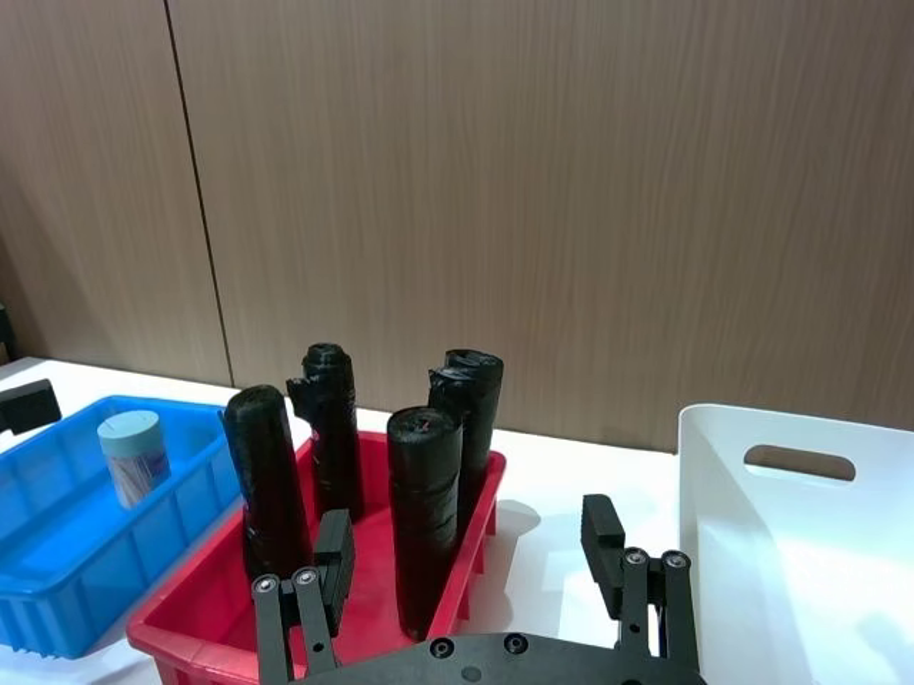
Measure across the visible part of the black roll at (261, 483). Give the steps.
True size ≈ 3.8 cm
Edge pixels: (240, 487), (298, 477)
Size in the image = √((298 − 240)² + (487 − 477)²) = 59 px
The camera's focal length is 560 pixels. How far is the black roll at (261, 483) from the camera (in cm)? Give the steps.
Depth = focal length × true size / size in the image = 560 × 3.8 / 59 = 36.1 cm
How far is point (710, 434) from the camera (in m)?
0.46
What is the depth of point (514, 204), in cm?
56.5
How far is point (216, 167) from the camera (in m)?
0.66
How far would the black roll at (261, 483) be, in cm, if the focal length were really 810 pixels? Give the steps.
Depth = focal length × true size / size in the image = 810 × 3.8 / 59 = 52.2 cm
